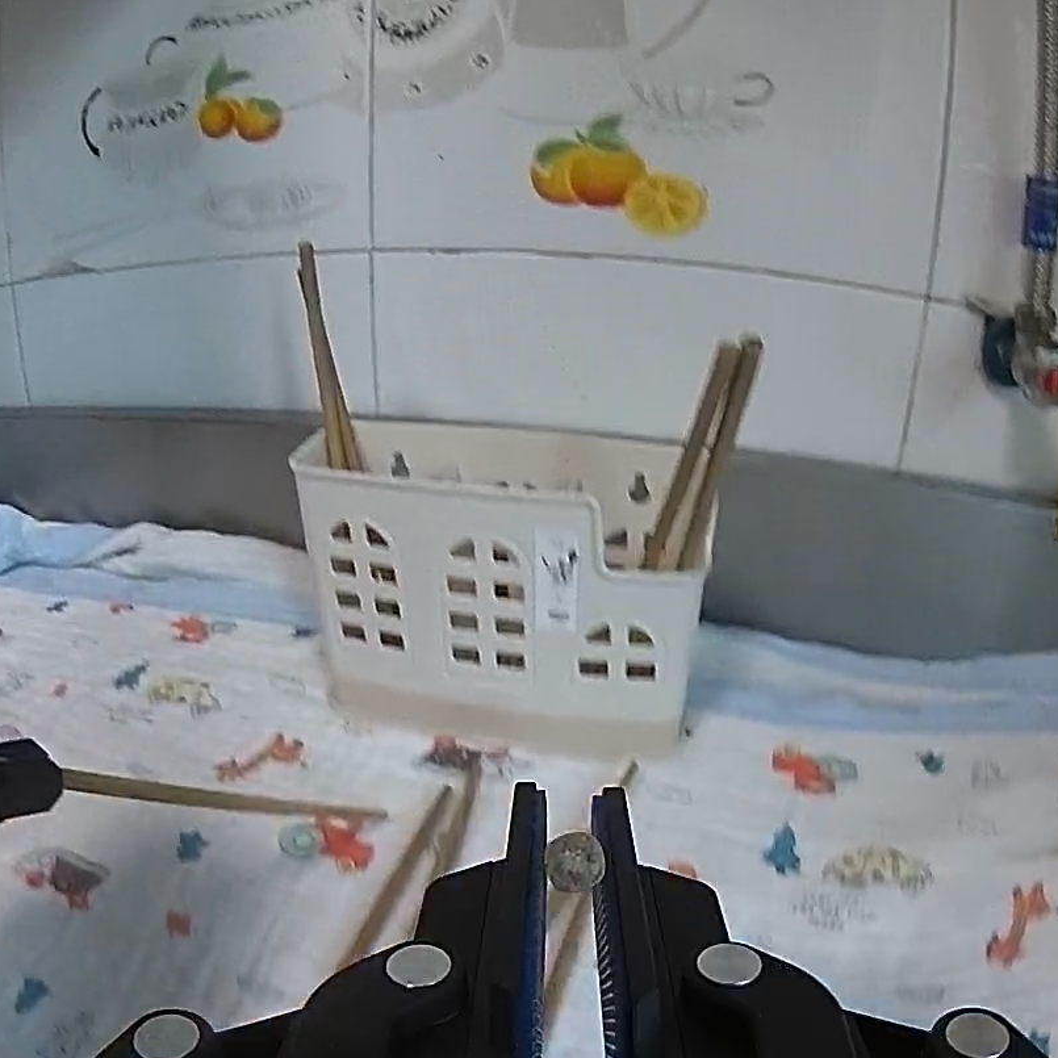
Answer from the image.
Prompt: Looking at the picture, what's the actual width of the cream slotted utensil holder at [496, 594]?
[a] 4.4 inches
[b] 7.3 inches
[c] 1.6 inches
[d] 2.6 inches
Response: [b]

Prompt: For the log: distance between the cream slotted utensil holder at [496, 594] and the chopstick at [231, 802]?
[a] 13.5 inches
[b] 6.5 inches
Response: [b]

